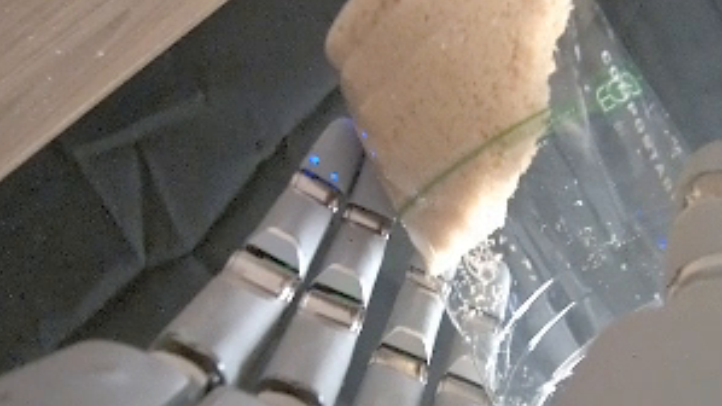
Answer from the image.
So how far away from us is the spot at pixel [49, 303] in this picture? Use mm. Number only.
434

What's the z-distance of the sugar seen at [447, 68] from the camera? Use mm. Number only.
104

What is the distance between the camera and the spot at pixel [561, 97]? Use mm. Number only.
99

